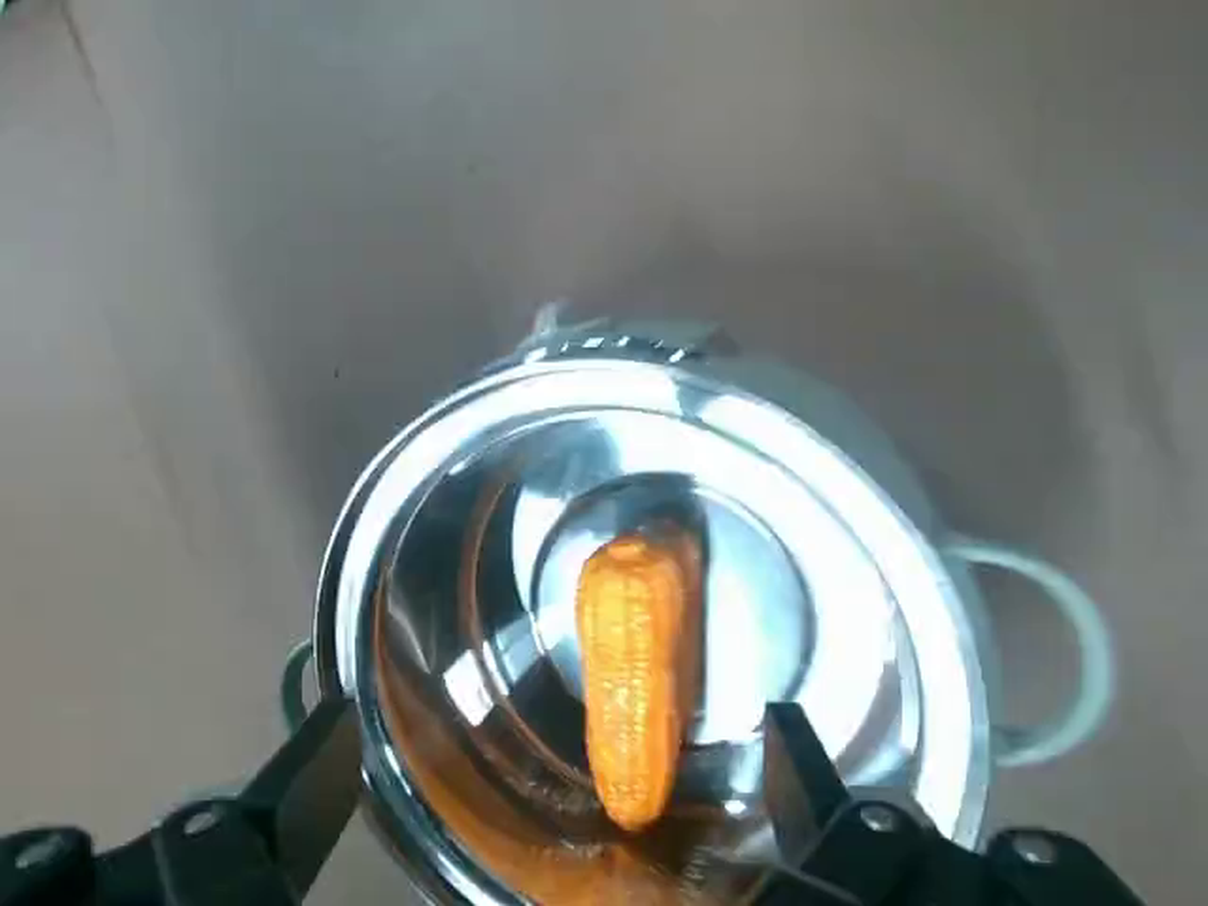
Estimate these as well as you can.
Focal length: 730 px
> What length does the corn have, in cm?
12.9 centimetres
